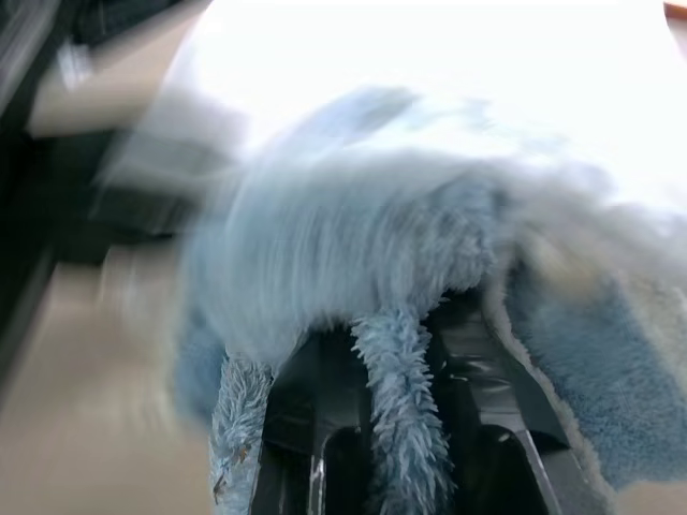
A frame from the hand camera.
- From this vantage point, how far off is pixel 421,220? Use a full sentence.
- Pixel 421,220 appears at a camera distance of 2.7in.
- Distance of pixel 348,239 from camera < 4in? (yes/no)
- Yes
- How far does the camera sit from pixel 335,291? Use a full sentence.
- Pixel 335,291 appears at a camera distance of 2.7in.
- What's the 3D distance pixel 261,370 to pixel 421,220? Tell me briefly.
- Straight-line distance, pixel 261,370 to pixel 421,220: 1.6in.
- What's the camera depth reading for pixel 362,277? Use a full sentence.
- In camera coordinates, pixel 362,277 has a depth of 2.7in.
- Work out how far pixel 405,306 is from the camera's viewpoint. Use a full sentence.
- From the lens, pixel 405,306 is about 2.7in away.
- please estimate depth for pixel 261,370
Use a full sentence.
- Looking through the camera, pixel 261,370 is about 3.2in away.
- Looking at this photo, what's the depth of pixel 296,222? Use a full sentence.
- Looking through the camera, pixel 296,222 is about 2.8in away.
